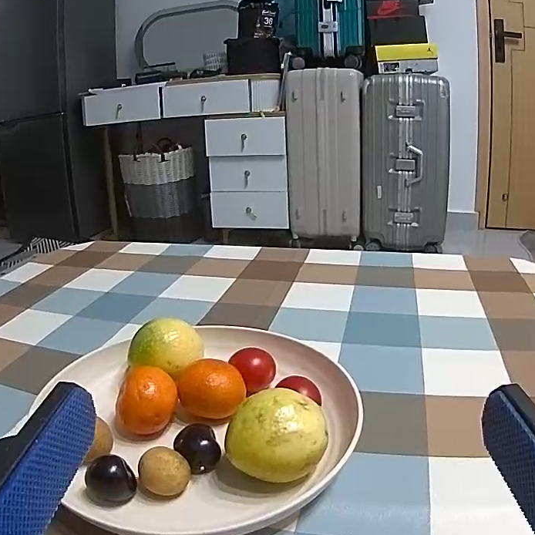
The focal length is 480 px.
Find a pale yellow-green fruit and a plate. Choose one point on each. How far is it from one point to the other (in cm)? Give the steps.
Pale yellow-green fruit: pixel (277, 431), depth ≈ 21.2 cm
Plate: pixel (221, 504), depth ≈ 21.3 cm
Offset across the image ≈ 5.1 cm
Depth offset = 21.3 - 21.2 = 0.1 cm
Total distance = √(offset across the image² + depth offset²) = √(5.1² + 0.1²) = 5.1 cm
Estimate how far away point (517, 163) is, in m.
2.16
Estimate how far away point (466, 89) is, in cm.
209.7
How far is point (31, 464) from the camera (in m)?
0.07
